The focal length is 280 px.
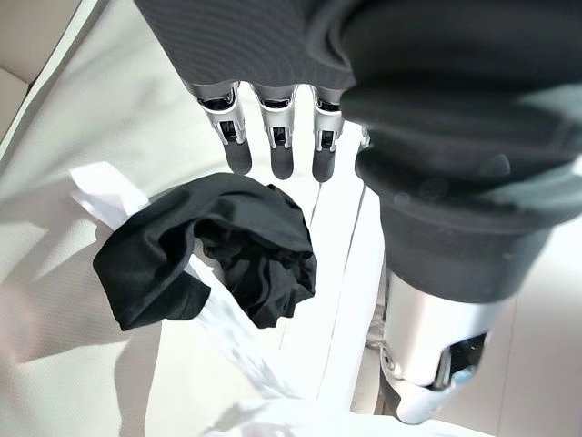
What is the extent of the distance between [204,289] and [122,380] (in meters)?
0.15

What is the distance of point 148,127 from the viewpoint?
0.36 m

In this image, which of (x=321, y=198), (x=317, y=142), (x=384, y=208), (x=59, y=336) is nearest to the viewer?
(x=384, y=208)

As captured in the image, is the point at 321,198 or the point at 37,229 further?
the point at 321,198

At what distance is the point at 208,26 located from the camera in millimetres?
64

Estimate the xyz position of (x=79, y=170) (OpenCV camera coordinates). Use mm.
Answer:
(-269, -76, 339)

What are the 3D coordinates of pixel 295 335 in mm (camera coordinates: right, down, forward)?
(-20, 252, 707)

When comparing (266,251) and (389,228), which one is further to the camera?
(266,251)

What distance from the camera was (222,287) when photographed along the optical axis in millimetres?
376

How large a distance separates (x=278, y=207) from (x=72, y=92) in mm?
311

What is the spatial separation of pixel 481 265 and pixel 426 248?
0.034ft

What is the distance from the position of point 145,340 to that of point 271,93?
354 mm

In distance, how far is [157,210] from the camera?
326mm

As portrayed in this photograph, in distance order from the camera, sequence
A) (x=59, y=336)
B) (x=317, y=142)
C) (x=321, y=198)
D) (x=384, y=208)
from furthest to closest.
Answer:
1. (x=321, y=198)
2. (x=59, y=336)
3. (x=317, y=142)
4. (x=384, y=208)

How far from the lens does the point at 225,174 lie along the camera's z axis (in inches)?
15.62

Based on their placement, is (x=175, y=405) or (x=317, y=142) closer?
(x=317, y=142)

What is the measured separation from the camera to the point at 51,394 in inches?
12.06

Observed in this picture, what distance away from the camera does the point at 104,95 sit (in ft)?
1.17

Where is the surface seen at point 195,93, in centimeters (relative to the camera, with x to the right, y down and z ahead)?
(-4.2, -5.5, 11.2)

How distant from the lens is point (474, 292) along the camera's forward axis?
0.06 m

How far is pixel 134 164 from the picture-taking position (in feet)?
1.15

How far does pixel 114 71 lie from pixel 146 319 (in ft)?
1.04
